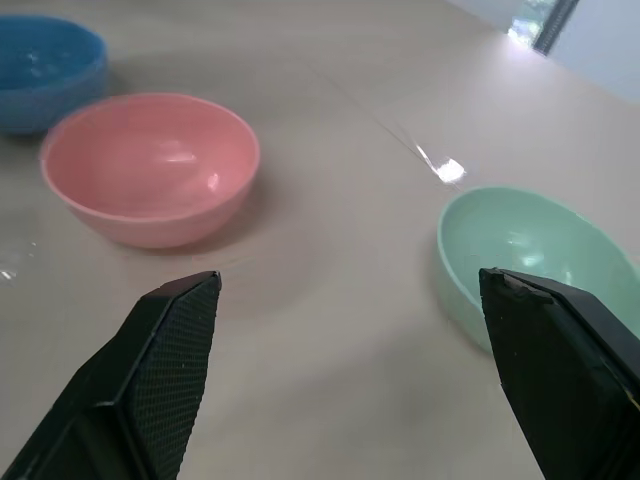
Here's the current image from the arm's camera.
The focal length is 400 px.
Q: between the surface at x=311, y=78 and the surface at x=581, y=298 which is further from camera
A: the surface at x=311, y=78
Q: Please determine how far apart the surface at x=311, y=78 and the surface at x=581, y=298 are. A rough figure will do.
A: 18 inches
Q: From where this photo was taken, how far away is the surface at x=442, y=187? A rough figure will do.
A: 14 inches
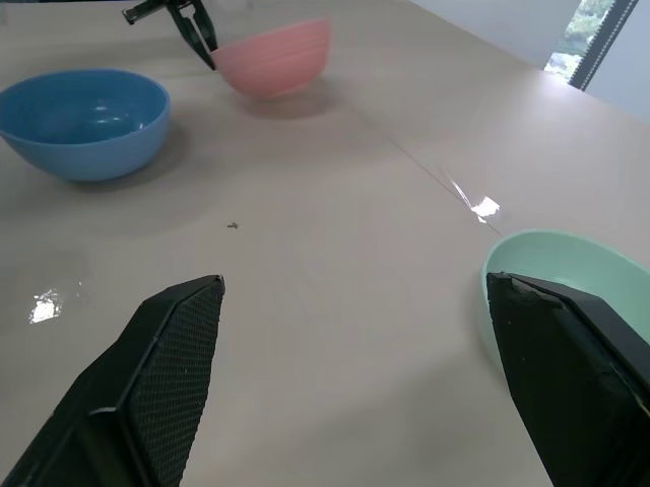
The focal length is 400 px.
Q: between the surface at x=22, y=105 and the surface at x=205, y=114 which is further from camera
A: the surface at x=205, y=114
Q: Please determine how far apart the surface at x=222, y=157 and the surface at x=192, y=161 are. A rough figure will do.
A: 1 inch
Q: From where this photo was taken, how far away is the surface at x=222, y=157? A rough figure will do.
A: 15 inches
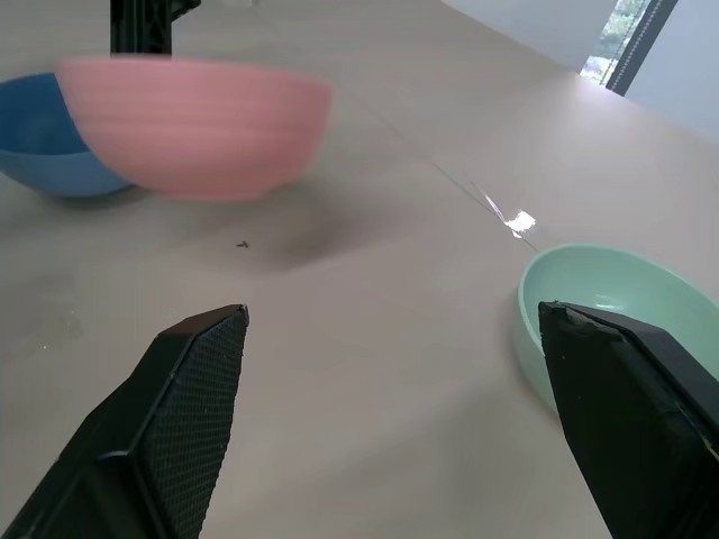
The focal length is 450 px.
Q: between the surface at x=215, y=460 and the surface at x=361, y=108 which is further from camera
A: the surface at x=361, y=108
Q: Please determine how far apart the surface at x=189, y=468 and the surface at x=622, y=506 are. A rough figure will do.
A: 3 inches
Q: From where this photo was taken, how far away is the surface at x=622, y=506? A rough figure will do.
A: 3 inches
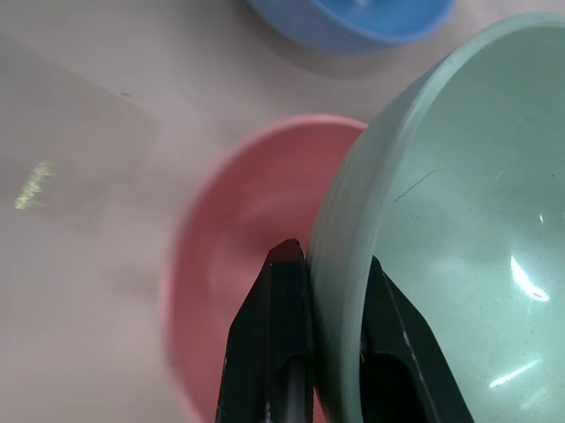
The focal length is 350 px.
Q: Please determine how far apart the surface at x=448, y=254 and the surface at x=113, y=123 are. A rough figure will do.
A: 6 inches
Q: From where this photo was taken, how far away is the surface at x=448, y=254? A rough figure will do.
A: 5 inches
